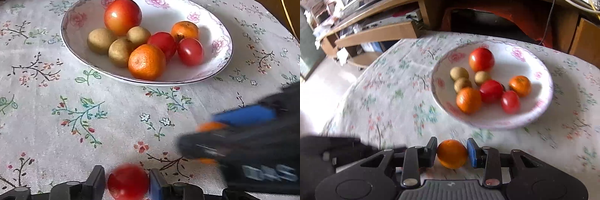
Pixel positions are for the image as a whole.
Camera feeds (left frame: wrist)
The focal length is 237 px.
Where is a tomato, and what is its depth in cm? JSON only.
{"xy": [128, 184], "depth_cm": 13.7}
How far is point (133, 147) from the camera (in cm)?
18.5
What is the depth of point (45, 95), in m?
0.204
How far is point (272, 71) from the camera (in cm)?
25.5
